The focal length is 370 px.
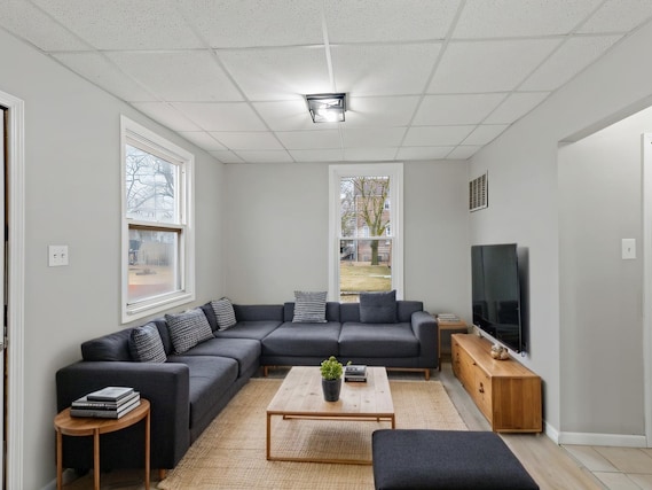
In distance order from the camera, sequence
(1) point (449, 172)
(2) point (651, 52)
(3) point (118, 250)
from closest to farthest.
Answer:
(2) point (651, 52)
(3) point (118, 250)
(1) point (449, 172)

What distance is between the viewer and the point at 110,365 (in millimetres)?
2368

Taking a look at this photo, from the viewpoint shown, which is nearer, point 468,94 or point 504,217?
point 468,94

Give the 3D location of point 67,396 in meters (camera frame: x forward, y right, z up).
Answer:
(2.30, -1.58, -0.92)

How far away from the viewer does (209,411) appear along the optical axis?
2795 mm

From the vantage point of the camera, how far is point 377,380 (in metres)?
3.01

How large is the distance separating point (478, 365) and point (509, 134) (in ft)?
7.18

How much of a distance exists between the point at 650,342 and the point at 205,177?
4507 millimetres

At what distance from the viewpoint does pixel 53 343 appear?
230 centimetres

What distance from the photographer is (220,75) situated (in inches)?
96.0

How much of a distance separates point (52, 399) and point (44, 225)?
1.06m

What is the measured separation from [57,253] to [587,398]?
3.67 m

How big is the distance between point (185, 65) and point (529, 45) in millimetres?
2055

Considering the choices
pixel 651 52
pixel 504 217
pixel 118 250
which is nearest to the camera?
pixel 651 52

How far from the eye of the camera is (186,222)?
413 centimetres

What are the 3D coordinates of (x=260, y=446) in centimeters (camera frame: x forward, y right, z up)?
(265, -47, -145)

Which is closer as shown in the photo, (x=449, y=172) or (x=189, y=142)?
(x=189, y=142)

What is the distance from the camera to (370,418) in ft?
7.99

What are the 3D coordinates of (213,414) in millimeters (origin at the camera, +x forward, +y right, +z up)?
(2922, -881, -1335)

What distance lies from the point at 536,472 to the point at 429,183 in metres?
3.46

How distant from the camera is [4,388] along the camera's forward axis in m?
2.00

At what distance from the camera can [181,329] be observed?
137 inches
